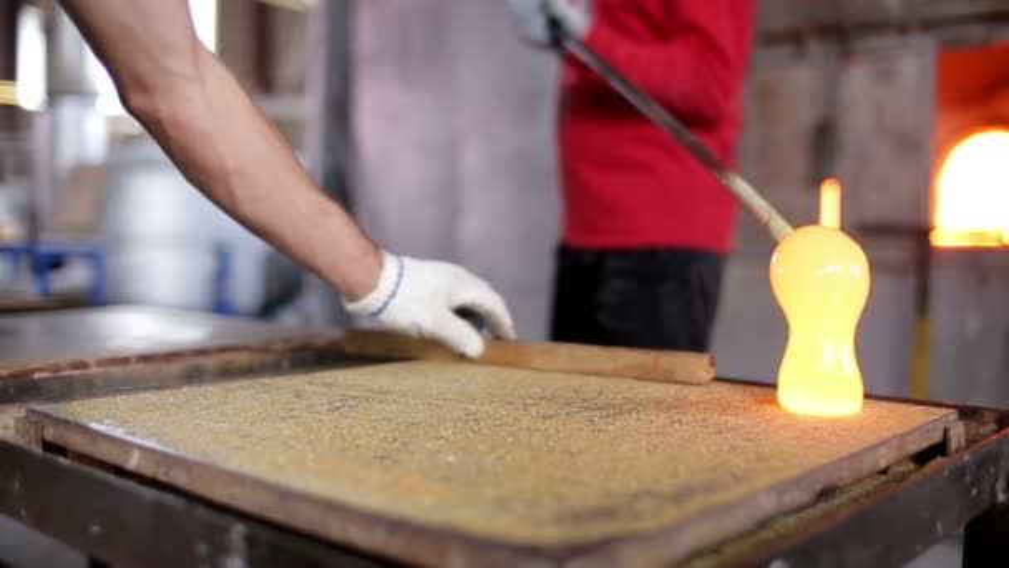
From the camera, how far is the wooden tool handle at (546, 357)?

5.4 ft

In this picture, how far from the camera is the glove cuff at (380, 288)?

5.4 ft

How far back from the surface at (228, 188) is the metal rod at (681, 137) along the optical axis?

1.2 ft

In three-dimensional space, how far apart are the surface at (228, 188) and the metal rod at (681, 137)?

2.1 ft

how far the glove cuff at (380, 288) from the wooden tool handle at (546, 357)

0.7 ft

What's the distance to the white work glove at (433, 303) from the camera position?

5.5 ft

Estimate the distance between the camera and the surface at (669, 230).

6.6 ft

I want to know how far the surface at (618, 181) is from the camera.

6.7 ft

